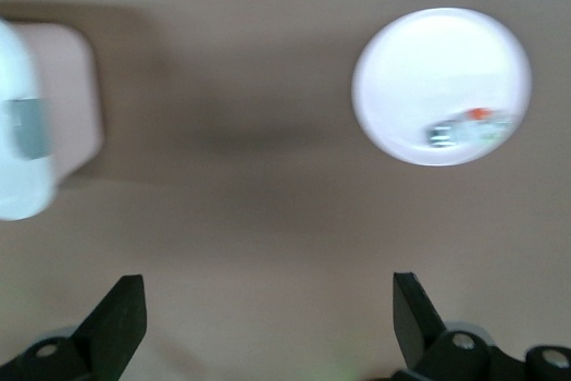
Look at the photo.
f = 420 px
To line the gripper up with the pink plate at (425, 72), it needs to move 0.164 metres right.
Measured from the camera, the pink plate is 0.490 metres away.
In the gripper's camera frame, the direction toward the pink plate is up.
